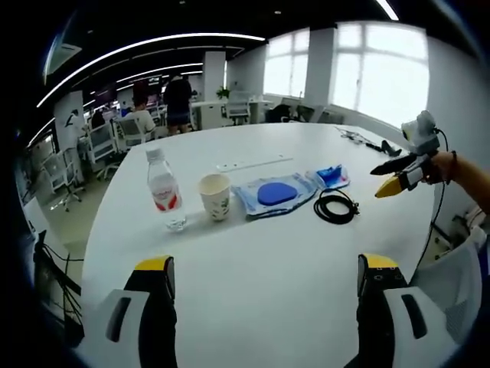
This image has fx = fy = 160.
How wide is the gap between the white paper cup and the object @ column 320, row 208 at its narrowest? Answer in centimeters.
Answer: Approx. 19.6 centimeters
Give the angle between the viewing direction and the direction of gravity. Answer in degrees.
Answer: Approx. 57°
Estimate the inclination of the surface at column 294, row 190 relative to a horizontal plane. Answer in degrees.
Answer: Approx. 7°
